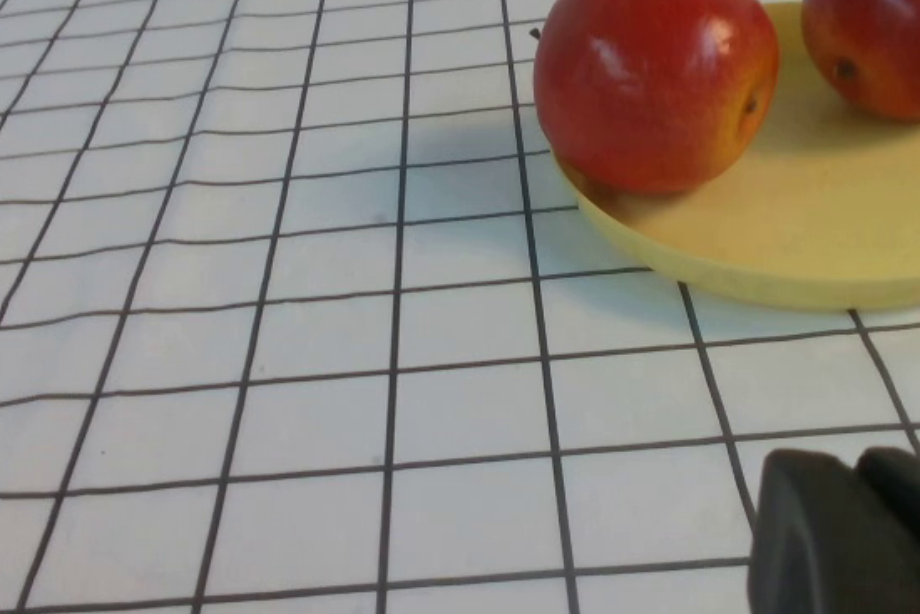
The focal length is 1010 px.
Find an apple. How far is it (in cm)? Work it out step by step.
Position in the image: (658, 69)
Opposite edges: (553, 8), (752, 135)
Size in the image = sqrt((752 - 553)^2 + (135 - 8)^2) = 236 px
Actual size ≈ 8.0 cm
Depth = focal length * actual size / size in the image = 1010 * 8.0 / 236 = 34.2 cm
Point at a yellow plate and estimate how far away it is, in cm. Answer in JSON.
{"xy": [825, 223], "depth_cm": 34.7}
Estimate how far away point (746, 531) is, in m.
0.261
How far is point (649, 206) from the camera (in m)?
0.363
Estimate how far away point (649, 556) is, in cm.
26.1
